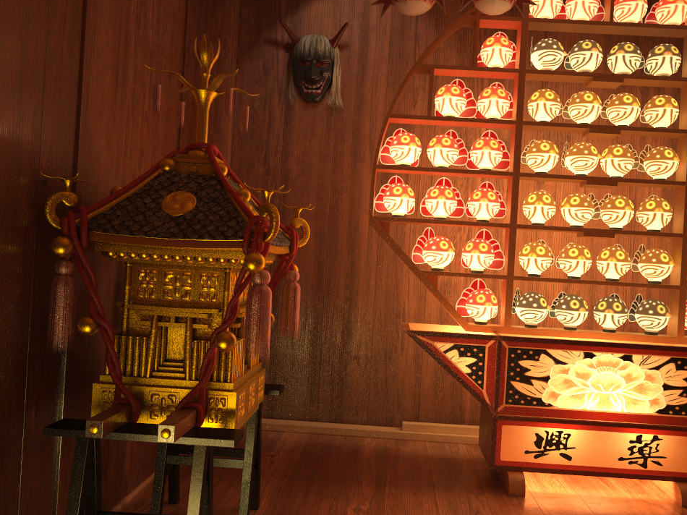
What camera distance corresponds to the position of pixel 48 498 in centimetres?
176

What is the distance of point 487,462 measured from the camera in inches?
103

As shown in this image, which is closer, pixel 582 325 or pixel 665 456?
pixel 665 456

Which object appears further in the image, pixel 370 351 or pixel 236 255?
pixel 370 351

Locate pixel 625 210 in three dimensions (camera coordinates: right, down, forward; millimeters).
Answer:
(1190, -197, 2635)

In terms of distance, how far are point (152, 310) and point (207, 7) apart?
1.69m

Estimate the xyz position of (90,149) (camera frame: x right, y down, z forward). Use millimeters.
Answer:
(-718, -308, 1866)

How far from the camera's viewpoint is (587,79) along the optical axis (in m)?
2.71

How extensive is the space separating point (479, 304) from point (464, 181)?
34.4 inches

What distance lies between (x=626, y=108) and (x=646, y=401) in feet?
3.98

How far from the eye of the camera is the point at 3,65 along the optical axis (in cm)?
146

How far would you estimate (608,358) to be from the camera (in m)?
2.53

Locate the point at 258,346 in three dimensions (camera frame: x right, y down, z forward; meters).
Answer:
(-0.21, 0.22, 1.59)

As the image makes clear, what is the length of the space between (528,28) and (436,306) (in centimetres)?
142

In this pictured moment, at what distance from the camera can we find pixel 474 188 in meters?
3.32

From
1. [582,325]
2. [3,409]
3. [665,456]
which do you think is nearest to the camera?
[3,409]

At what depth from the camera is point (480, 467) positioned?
2.82 metres

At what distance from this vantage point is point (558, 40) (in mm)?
3290

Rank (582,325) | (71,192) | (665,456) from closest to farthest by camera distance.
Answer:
(71,192) → (665,456) → (582,325)

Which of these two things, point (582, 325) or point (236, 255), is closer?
point (236, 255)

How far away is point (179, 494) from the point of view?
237 cm

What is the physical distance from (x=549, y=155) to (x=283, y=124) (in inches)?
56.0

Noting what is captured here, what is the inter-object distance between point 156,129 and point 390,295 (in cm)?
150
